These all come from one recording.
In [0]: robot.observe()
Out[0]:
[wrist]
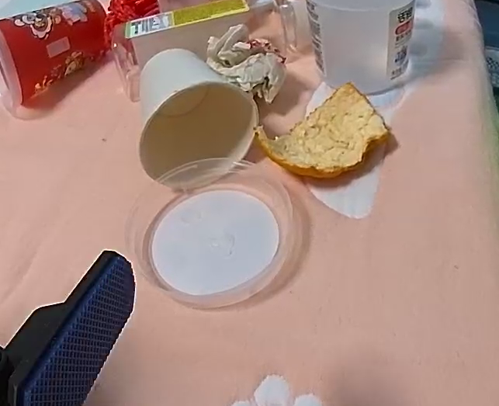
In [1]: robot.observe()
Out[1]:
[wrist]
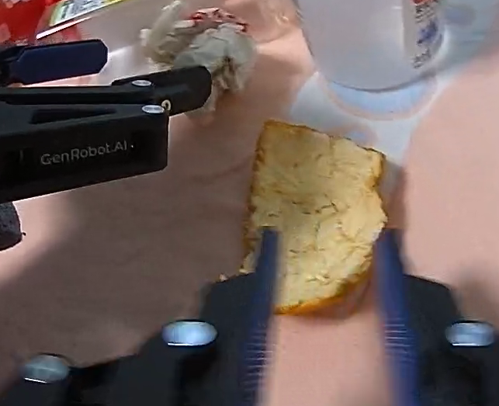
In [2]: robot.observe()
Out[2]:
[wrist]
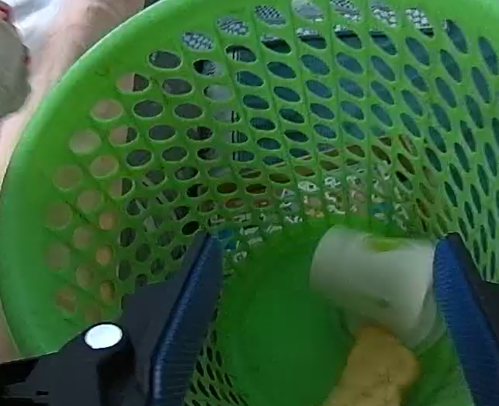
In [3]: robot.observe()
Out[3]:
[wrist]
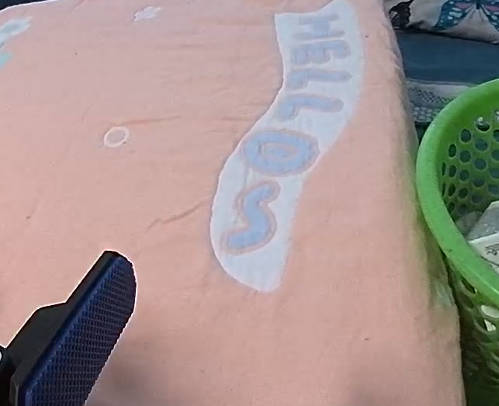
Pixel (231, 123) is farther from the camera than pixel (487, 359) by 10.2 centimetres.
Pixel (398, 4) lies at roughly 107.3 centimetres from the camera.
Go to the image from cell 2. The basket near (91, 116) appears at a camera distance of 24.5 centimetres.
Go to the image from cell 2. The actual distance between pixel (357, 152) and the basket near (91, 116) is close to 19.5 centimetres.
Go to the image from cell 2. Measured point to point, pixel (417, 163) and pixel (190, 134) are 15.8 centimetres apart.
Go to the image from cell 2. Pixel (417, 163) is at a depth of 32.2 centimetres.
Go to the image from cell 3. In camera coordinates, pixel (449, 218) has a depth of 25.9 centimetres.
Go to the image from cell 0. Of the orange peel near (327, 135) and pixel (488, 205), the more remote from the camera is the orange peel near (327, 135).
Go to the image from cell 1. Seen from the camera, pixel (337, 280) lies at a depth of 16.5 centimetres.
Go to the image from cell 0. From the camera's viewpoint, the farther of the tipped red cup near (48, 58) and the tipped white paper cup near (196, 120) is the tipped red cup.
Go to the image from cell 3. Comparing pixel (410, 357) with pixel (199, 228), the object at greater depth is pixel (199, 228).
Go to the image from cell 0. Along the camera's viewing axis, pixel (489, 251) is 23.6 centimetres out.
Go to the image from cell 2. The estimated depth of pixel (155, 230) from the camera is 29.6 centimetres.
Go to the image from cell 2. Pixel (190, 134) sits 30.4 centimetres from the camera.
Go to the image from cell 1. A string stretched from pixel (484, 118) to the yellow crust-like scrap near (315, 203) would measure 9.0 centimetres.
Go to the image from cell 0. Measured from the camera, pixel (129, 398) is 21.8 centimetres away.
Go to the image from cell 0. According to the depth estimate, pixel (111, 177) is 32.2 centimetres from the camera.
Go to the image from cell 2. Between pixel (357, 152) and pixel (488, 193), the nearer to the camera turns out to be pixel (488, 193).
